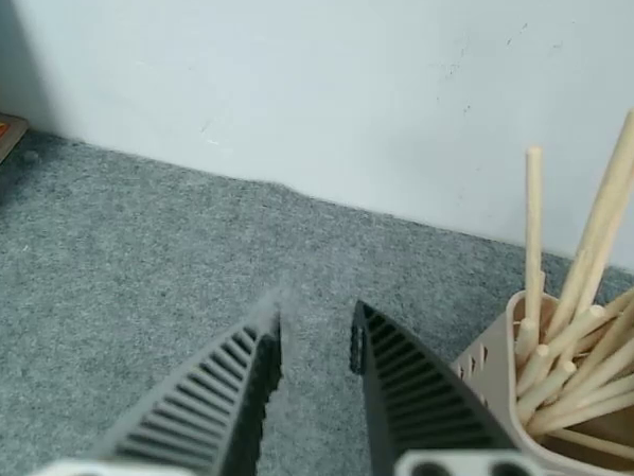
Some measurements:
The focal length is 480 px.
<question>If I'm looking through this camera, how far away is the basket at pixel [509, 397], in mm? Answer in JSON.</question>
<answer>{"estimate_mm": 201}</answer>
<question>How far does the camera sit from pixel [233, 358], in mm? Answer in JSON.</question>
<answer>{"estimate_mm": 107}</answer>
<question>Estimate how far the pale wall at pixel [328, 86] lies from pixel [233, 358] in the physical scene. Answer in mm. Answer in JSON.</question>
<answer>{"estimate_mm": 288}</answer>
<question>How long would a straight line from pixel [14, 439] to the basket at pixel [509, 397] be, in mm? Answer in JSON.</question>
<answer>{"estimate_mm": 302}</answer>
